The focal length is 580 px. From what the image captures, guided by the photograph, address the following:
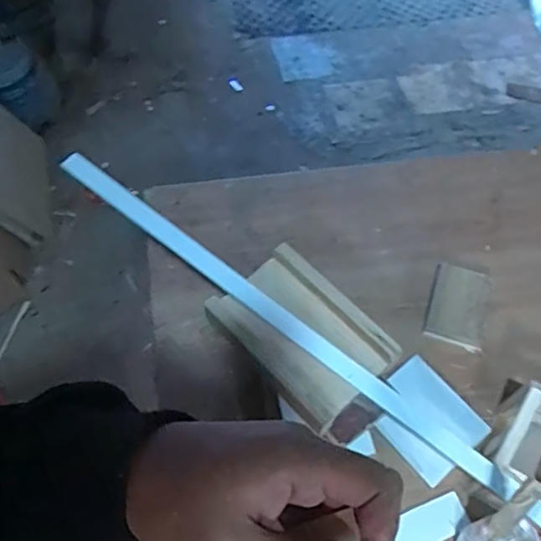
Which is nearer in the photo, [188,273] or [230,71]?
[188,273]

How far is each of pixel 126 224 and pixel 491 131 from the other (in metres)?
1.297

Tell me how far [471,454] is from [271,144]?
5.032 feet

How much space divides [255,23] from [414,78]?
69.0 centimetres

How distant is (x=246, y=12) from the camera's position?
2343 mm

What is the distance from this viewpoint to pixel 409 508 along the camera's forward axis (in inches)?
26.97

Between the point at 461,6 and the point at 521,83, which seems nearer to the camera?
the point at 521,83

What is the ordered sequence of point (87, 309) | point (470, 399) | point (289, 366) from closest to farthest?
1. point (289, 366)
2. point (470, 399)
3. point (87, 309)

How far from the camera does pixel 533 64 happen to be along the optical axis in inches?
88.12

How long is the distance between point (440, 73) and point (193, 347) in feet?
5.897

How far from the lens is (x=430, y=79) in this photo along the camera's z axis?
214.5 cm

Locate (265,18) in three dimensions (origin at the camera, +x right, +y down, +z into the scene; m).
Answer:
(-0.019, -1.027, 2.351)

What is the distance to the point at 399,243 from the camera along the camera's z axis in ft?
2.897

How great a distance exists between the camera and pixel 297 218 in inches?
35.56

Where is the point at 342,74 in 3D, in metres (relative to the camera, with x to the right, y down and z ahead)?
(0.267, -0.732, 2.155)

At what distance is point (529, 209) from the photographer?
928 millimetres

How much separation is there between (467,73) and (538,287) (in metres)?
1.611

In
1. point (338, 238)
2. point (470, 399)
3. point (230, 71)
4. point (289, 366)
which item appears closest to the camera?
point (289, 366)

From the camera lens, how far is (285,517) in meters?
0.253

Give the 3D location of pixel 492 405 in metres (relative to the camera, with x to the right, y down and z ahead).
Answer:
(0.291, 0.178, 0.760)

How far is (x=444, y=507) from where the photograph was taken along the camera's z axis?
68.1 centimetres

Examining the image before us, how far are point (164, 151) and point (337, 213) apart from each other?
1.185 meters

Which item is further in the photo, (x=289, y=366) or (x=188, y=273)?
(x=188, y=273)
